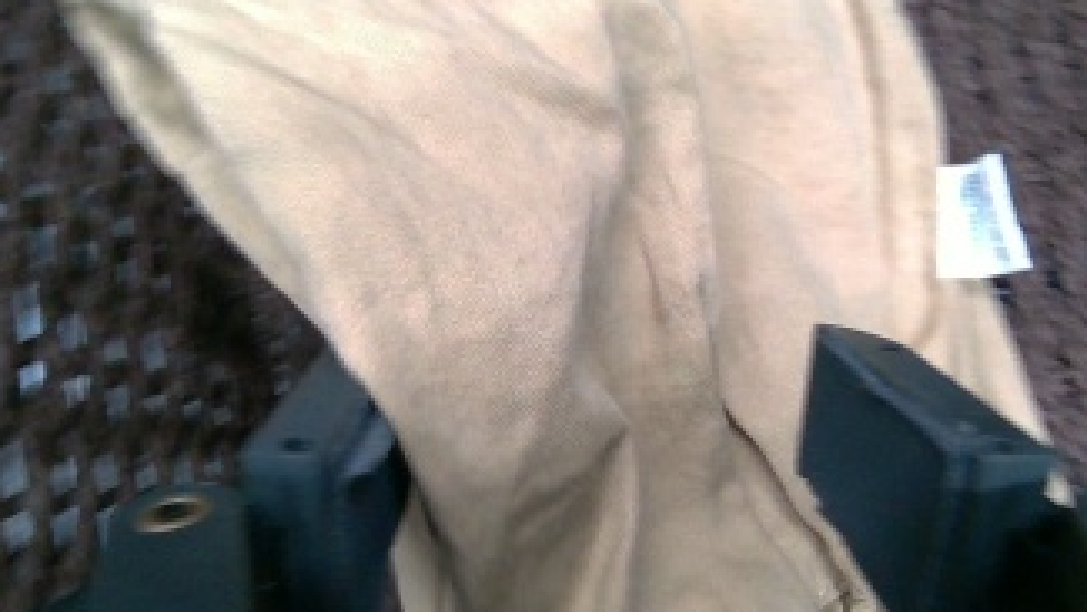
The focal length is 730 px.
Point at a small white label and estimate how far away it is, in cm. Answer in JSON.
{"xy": [984, 252], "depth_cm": 17.9}
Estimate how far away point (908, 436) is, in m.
0.080
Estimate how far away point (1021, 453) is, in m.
0.072
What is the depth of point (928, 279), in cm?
17.7
